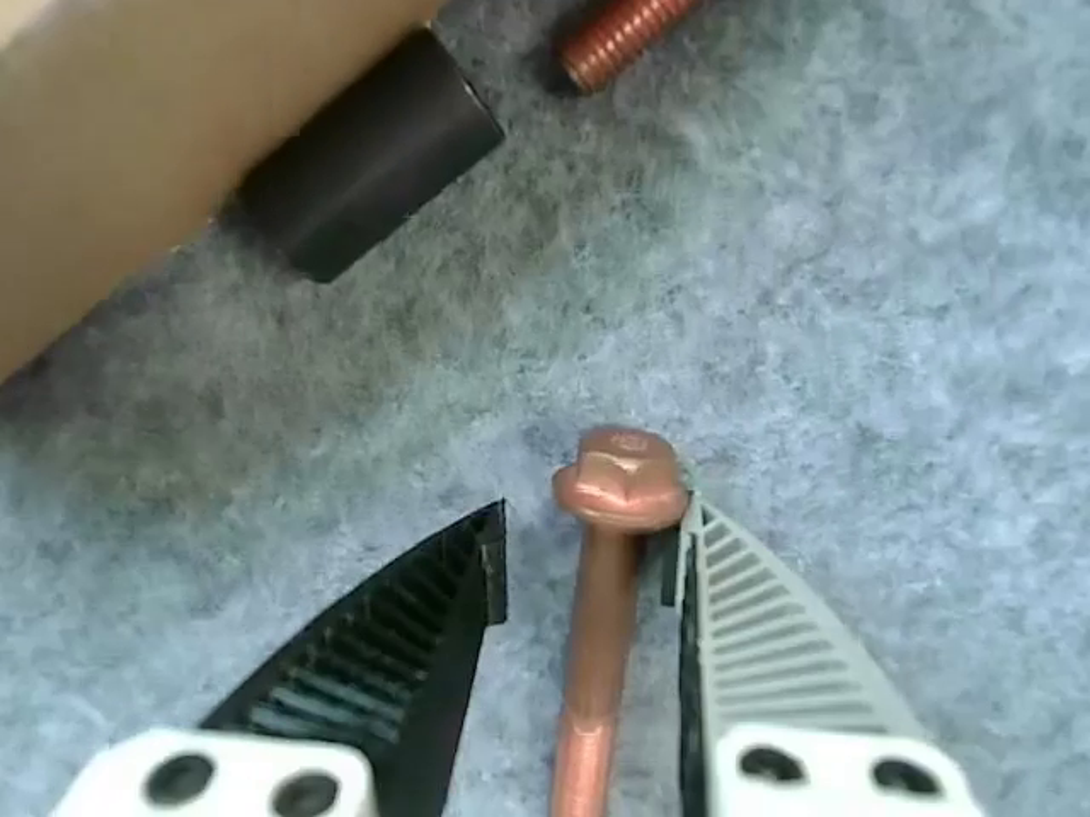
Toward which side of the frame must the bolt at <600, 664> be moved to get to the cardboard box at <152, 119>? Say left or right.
Left
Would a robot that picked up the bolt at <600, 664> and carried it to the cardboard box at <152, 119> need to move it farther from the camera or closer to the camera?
Closer
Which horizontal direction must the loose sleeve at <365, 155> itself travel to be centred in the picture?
Right
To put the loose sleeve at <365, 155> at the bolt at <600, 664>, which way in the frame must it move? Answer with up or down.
Down
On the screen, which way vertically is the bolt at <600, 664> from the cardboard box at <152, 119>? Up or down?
Down
